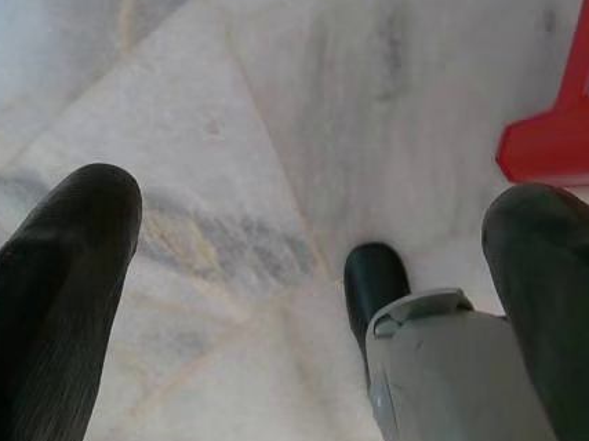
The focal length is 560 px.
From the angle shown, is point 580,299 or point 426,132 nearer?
point 580,299

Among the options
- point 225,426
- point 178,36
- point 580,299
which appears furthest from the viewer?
point 225,426

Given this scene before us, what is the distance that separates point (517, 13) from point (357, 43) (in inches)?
6.95

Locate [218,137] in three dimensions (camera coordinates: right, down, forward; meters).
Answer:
(-0.086, -0.094, 0.620)

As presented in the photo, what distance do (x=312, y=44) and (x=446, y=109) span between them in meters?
0.16

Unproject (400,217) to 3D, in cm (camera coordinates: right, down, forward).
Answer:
(11.7, -0.4, 62.6)

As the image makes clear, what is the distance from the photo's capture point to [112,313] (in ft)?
0.30

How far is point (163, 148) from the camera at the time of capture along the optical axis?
24.51 inches

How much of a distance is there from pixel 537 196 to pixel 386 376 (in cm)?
21.1

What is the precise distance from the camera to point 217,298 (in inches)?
25.19

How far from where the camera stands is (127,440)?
661mm

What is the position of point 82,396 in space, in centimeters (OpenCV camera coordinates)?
(-2.8, 2.3, 7.5)

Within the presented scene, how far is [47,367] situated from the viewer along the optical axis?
6.2cm

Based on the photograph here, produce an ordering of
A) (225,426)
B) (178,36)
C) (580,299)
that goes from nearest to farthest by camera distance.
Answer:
(580,299)
(178,36)
(225,426)

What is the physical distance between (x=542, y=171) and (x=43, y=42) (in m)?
0.56

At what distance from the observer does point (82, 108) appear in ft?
2.03

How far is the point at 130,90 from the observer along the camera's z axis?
0.62m

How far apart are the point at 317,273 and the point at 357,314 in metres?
0.06

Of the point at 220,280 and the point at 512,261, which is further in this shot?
the point at 220,280

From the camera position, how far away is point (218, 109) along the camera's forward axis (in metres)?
0.62

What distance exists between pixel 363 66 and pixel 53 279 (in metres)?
0.58

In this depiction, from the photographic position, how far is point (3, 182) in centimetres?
63.1
